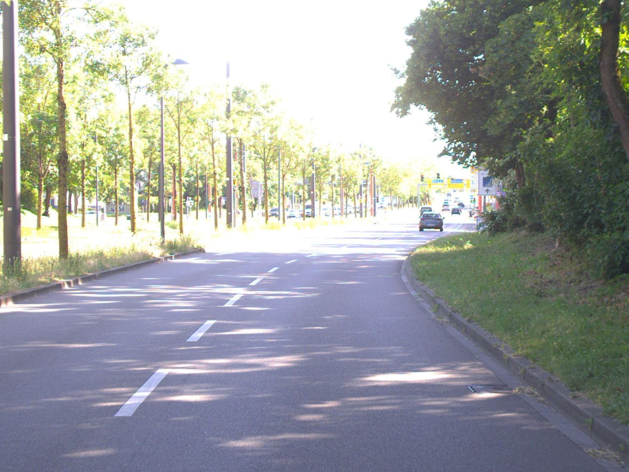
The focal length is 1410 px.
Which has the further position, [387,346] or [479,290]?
[479,290]

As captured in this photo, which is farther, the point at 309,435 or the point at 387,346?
the point at 387,346

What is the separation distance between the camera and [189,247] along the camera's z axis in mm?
44385

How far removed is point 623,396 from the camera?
10.4 metres

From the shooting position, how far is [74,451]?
29.0 feet

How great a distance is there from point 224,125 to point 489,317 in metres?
44.6

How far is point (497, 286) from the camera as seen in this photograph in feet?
74.1

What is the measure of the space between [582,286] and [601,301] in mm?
3008

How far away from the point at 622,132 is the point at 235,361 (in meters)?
7.23

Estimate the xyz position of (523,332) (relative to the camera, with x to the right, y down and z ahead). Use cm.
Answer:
(230, 106, 1557)

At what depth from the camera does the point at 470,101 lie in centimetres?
4067

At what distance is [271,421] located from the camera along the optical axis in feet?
33.5

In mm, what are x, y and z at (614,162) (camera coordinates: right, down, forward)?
(4286, -1045, 20189)

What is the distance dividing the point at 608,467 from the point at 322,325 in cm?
1032

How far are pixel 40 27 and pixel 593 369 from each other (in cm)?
2139

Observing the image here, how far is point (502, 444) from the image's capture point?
370 inches

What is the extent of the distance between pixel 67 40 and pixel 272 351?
19625 millimetres

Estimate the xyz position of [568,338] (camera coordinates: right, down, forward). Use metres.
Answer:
(2.53, 1.02, 14.11)

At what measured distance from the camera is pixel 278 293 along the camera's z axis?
25.6 metres

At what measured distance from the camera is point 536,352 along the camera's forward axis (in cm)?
1362

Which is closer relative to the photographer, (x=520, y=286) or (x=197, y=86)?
(x=520, y=286)

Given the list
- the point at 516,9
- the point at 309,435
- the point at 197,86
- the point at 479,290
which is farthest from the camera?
the point at 197,86

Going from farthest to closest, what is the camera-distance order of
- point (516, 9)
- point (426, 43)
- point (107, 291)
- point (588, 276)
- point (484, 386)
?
point (426, 43) > point (516, 9) > point (107, 291) > point (588, 276) > point (484, 386)
